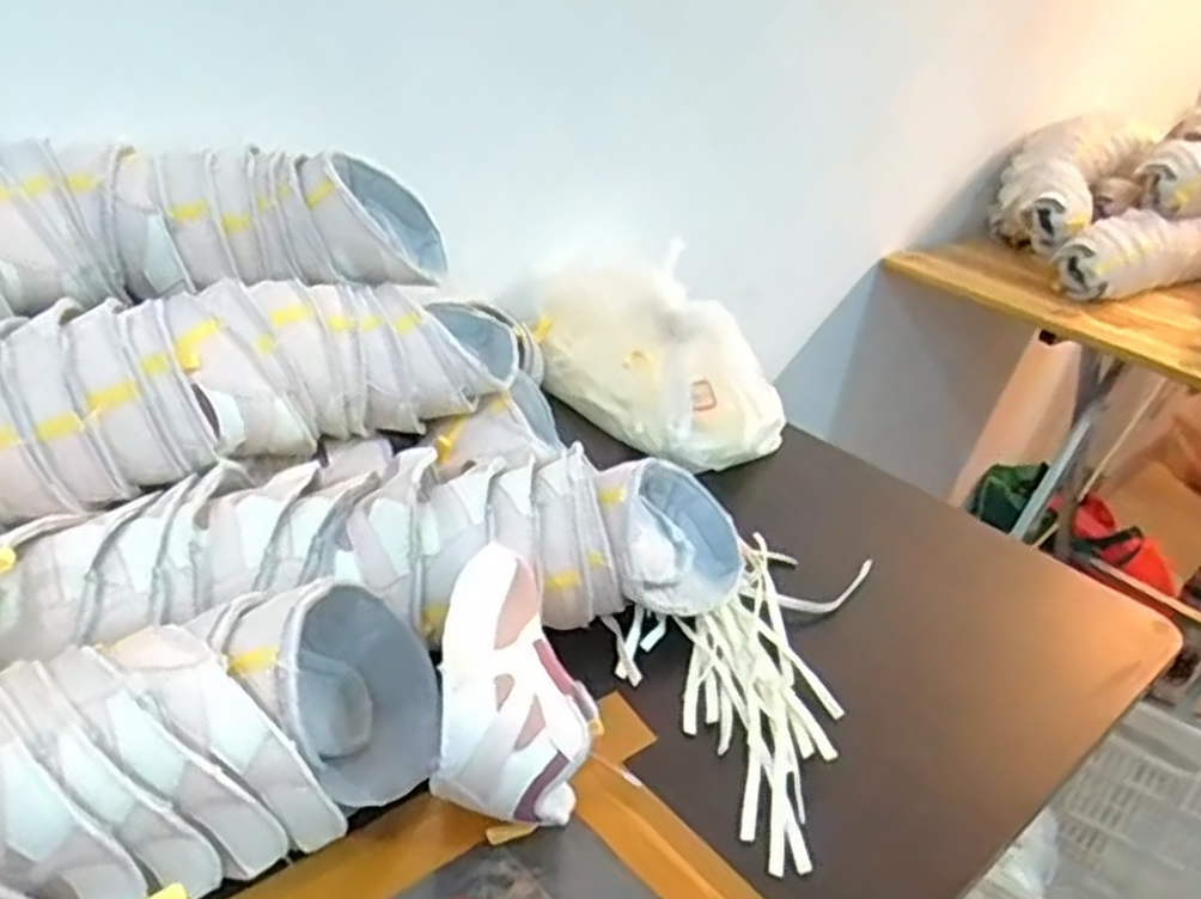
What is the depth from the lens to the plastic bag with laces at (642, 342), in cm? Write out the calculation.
Edges: (588, 264), (709, 471)
Real size across the line of sight ≈ 21.9 cm
Size in the image = √((709 − 588)² + (471 − 264)²) = 240 px
Focal length ≈ 950 px
Distance from the camera = focal length × real size / size in the image = 950 × 21.9 / 240 = 86.7 cm
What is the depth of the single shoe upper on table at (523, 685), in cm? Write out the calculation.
Edges: (518, 553), (496, 818)
Real size across the line of sight ≈ 12.8 cm
Size in the image = √((518 − 496)² + (818 − 553)²) = 266 px
Distance from the camera = focal length × real size / size in the image = 950 × 12.8 / 266 = 45.7 cm
